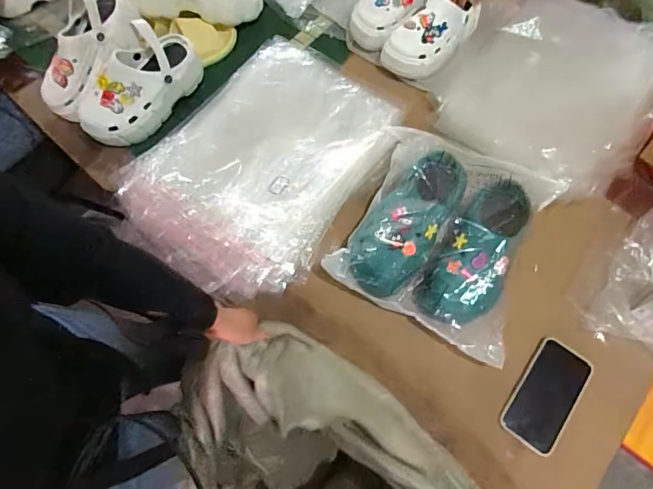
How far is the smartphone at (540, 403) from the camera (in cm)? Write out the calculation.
Edges: (570, 349), (521, 441)
Physical span across the line of sight ~ 15.9 cm
Span in the image = sqrt((570 - 521)**2 + (441 - 349)**2) = 104 px
Focal length ~ 410 px
Distance from the camera = focal length * physical span / span in the image = 410 * 15.9 / 104 = 62.7 cm
